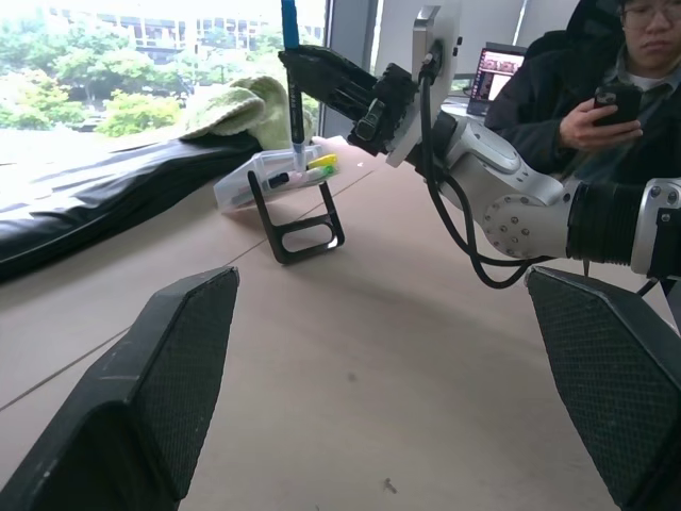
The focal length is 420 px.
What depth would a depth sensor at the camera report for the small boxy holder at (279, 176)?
Roughly 0.367m

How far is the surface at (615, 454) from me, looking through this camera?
Roughly 0.068m

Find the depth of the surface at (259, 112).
Roughly 0.567m

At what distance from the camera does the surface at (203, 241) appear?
Roughly 0.411m

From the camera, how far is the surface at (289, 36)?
Roughly 0.301m

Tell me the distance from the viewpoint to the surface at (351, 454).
Roughly 0.227m

